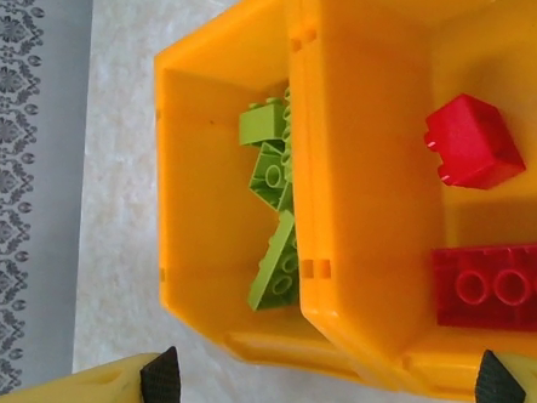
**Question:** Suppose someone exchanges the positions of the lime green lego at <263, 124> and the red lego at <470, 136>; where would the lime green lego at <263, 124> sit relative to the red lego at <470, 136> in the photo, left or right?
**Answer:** Right

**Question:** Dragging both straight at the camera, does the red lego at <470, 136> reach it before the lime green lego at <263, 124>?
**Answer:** Yes

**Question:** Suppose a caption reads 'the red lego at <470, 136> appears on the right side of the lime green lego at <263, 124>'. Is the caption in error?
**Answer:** No

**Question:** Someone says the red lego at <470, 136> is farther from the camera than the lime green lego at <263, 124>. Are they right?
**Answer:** No

